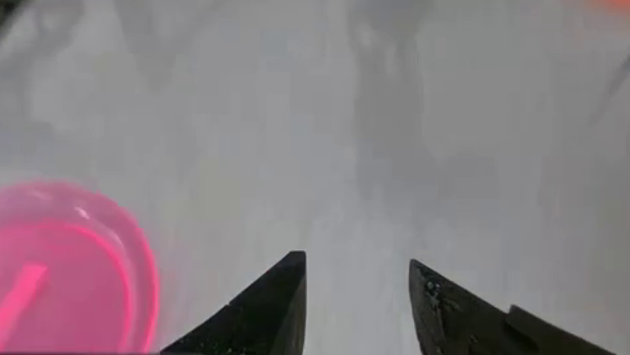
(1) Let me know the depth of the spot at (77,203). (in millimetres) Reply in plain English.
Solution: In camera coordinates, the spot at (77,203) has a depth of 259 millimetres.
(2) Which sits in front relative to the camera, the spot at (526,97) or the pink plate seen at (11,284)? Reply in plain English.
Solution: Of the pink plate seen at (11,284) and the spot at (526,97), the one nearer the lens is the pink plate seen at (11,284).
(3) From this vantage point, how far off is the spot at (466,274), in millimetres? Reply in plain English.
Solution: Seen from the camera, the spot at (466,274) lies at a depth of 231 millimetres.
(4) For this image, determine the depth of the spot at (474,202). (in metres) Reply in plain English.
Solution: The camera sees the spot at (474,202) at a depth of 0.259 metres.
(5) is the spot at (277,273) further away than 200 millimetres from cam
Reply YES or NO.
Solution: NO.
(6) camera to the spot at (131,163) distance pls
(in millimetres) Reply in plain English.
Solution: The camera is separated from the spot at (131,163) by 278 millimetres.
